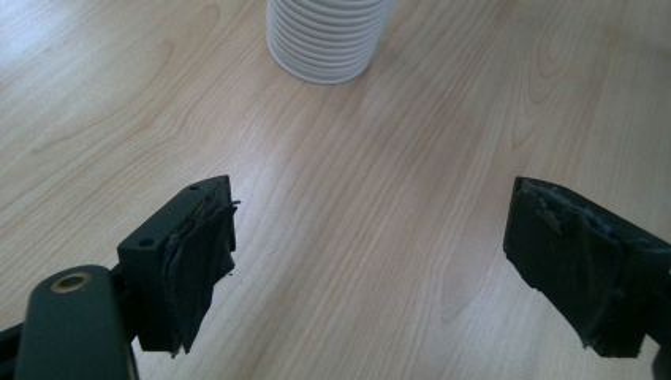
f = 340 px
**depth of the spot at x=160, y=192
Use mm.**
178mm

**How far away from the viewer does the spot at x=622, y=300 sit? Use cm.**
5.3cm

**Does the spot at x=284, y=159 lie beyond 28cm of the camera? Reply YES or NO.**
NO

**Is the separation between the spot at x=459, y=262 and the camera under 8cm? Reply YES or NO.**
NO

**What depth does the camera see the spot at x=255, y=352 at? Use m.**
0.158m

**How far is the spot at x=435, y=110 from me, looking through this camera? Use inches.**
9.1in

